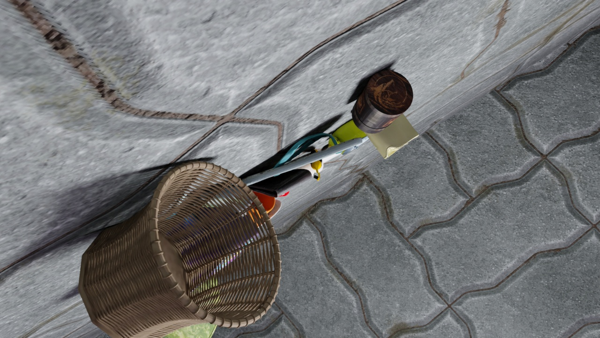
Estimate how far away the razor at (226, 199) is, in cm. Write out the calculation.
Opposite edges: (202, 207), (257, 212)
Real span across the line of sight ≈ 10.5 cm
Span in the image = sqrt((257 - 202)^2 + (212 - 207)^2) = 55 px
Focal length ≈ 430 px
Distance from the camera = focal length * real span / span in the image = 430 * 10.5 / 55 = 82.1 cm
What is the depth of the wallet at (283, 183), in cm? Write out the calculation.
Opposite edges: (253, 190), (310, 171)
Real span across the line of sight ≈ 12.8 cm
Span in the image = sqrt((310 - 253)^2 + (190 - 171)^2) = 60 px
Distance from the camera = focal length * real span / span in the image = 430 * 12.8 / 60 = 91.7 cm
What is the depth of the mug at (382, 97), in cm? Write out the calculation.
Opposite edges: (356, 126), (405, 77)
Real span across the line of sight ≈ 12.3 cm
Span in the image = sqrt((405 - 356)^2 + (126 - 77)^2) = 69 px
Distance from the camera = focal length * real span / span in the image = 430 * 12.3 / 69 = 76.7 cm
